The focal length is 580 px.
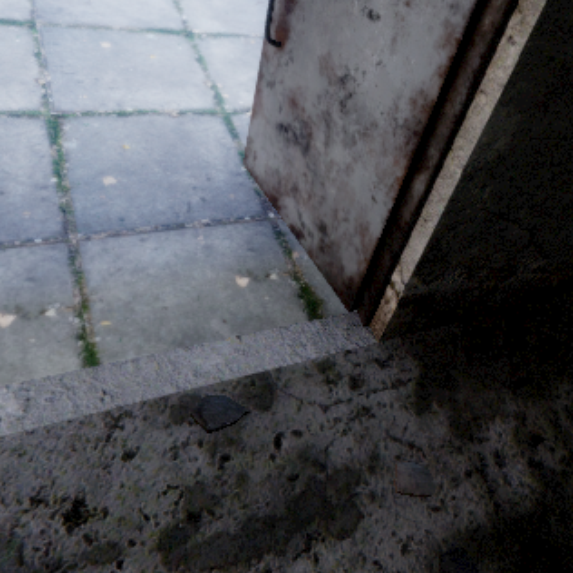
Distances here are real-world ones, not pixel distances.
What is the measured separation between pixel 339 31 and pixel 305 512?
188 centimetres

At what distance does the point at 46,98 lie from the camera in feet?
12.1

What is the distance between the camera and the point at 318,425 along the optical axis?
98.6 inches

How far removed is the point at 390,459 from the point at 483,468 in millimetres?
417

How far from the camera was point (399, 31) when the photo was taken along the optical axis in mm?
1995

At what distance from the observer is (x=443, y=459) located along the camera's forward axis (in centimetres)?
248

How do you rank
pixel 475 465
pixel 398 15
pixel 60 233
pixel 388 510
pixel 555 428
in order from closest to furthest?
pixel 398 15 < pixel 388 510 < pixel 475 465 < pixel 555 428 < pixel 60 233

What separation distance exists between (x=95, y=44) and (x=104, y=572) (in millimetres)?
3360

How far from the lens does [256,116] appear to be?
10.4 ft

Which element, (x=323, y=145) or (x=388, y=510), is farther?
(x=323, y=145)

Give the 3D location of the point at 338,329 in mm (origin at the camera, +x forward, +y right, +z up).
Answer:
(2827, 269, -196)

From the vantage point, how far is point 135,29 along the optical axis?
4.37 metres

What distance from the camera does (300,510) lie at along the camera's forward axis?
7.49 ft

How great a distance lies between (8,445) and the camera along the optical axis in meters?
2.31

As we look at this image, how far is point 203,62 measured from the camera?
14.0ft

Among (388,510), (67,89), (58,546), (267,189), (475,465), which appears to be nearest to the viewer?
(58,546)

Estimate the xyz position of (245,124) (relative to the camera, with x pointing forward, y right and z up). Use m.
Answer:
(3.89, -0.24, 1.09)

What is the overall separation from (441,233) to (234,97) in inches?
92.0

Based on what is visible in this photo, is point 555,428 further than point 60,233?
No

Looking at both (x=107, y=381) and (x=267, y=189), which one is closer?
(x=107, y=381)

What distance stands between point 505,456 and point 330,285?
3.78 ft

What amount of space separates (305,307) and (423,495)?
1.08m

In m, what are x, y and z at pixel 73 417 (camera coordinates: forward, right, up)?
(2.40, -0.75, -0.47)
